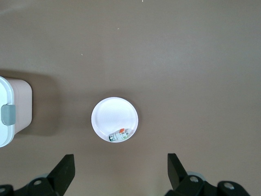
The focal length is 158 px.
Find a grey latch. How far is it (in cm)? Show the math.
Location: (8, 114)
Edges: (8, 104), (8, 125)
Size in pixels = 125 - 104 = 21 px
True size ≈ 6.7 cm
Depth = focal length · true size / size in pixels = 158 · 6.7 / 21 = 50.4 cm
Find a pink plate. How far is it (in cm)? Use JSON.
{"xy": [112, 114], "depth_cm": 62.5}
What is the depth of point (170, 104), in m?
0.613
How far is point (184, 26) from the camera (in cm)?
56.5
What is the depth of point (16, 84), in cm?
53.9
